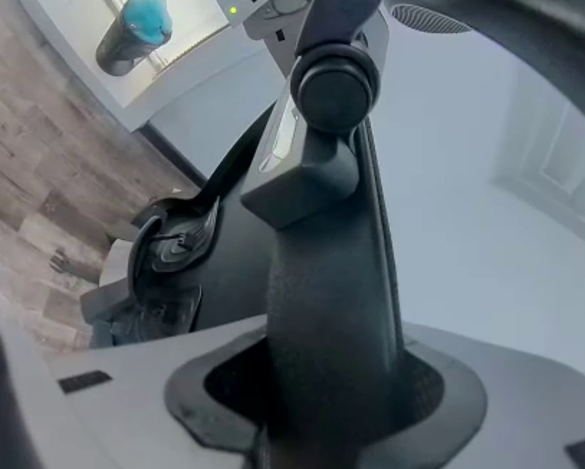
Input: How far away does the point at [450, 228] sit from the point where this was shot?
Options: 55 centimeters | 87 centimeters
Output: 87 centimeters
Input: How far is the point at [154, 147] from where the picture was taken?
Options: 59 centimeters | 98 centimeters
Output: 98 centimeters
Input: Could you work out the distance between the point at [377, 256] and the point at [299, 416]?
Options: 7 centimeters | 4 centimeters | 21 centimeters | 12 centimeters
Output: 7 centimeters
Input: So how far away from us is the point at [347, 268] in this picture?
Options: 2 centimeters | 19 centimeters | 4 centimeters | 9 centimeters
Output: 9 centimeters
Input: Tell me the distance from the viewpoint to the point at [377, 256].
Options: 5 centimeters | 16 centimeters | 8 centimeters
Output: 8 centimeters
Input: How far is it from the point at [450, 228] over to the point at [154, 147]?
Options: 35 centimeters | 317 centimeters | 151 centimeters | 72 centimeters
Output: 151 centimeters
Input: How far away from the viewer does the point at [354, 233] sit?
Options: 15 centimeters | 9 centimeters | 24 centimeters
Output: 9 centimeters
